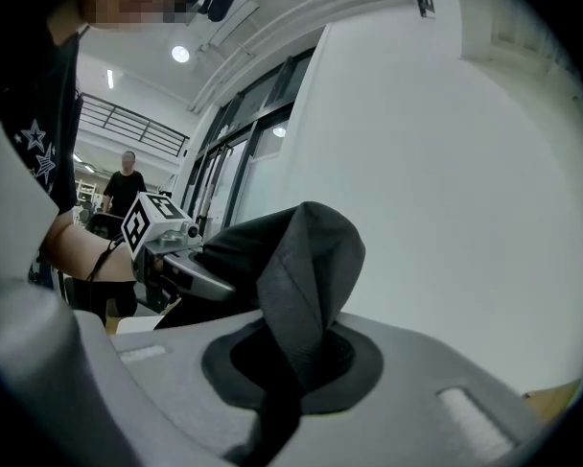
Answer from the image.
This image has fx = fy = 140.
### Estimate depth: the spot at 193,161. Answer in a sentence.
From the lens, the spot at 193,161 is about 3.0 meters away.

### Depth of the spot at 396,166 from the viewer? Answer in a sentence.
The scene depth at the spot at 396,166 is 0.4 meters.

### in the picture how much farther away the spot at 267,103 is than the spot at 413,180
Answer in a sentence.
With the spot at 413,180 set to zero depth, the spot at 267,103 sits at 1.2 meters.

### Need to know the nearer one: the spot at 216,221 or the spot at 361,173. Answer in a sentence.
Between the spot at 216,221 and the spot at 361,173, the one closer to the camera is the spot at 361,173.

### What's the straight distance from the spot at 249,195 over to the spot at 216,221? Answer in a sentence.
The direct distance between the spot at 249,195 and the spot at 216,221 works out to 0.7 meters.

